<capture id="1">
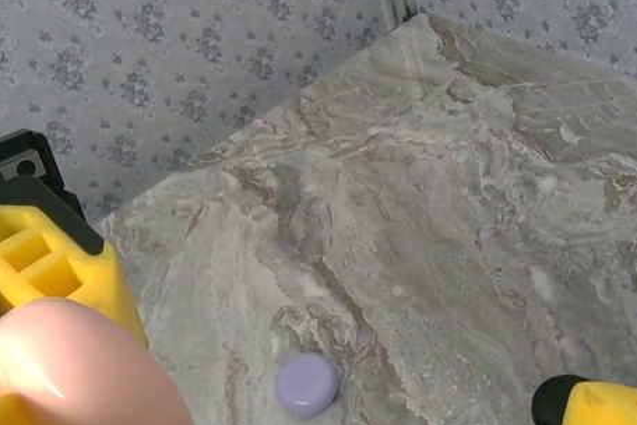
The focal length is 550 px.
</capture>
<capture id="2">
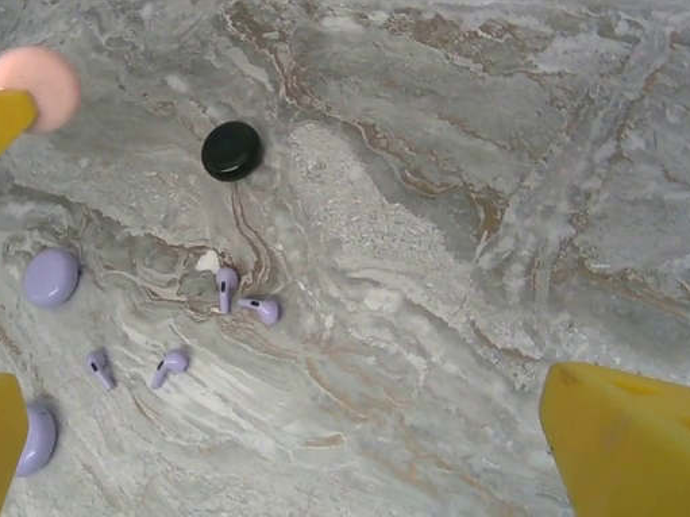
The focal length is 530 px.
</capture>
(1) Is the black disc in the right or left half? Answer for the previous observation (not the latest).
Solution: right
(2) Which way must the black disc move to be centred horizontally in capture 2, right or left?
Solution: right
